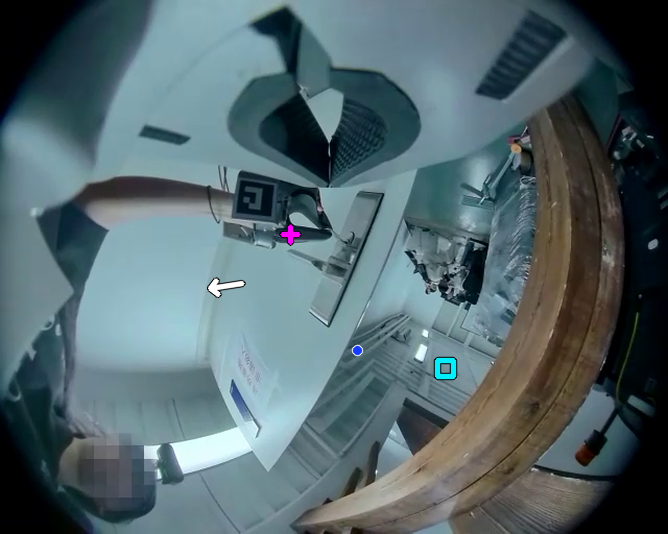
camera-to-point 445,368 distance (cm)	284.9
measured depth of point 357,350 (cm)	273.0
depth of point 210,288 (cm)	85.1
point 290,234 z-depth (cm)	28.5
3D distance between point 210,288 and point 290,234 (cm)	91.9
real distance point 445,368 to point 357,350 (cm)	232.9
